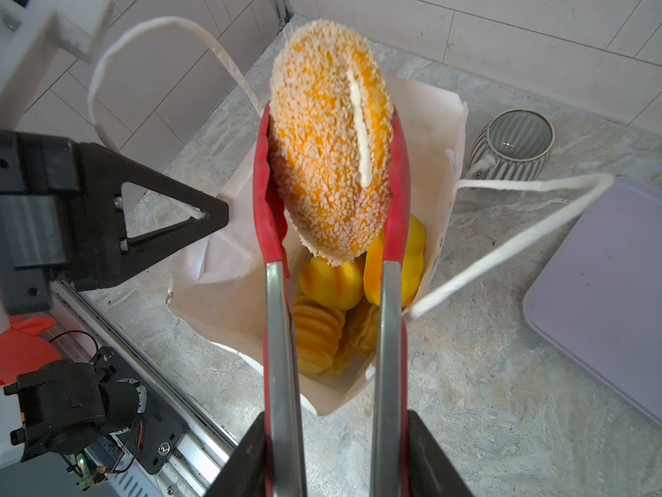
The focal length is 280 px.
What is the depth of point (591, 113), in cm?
47.4
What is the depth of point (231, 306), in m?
0.23
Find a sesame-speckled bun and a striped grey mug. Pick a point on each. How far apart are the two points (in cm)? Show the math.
Sesame-speckled bun: pixel (330, 128), depth ≈ 10.3 cm
Striped grey mug: pixel (512, 147), depth ≈ 42.4 cm
Gap across the image ≈ 29.8 cm
Depth gap = 42.4 − 10.3 = 32.1 cm
Distance = √(gap across the image² + depth gap²) = √(29.8² + 32.1²) = 43.8 cm
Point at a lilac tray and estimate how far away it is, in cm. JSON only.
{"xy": [636, 299], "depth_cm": 36.9}
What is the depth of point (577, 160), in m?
0.44
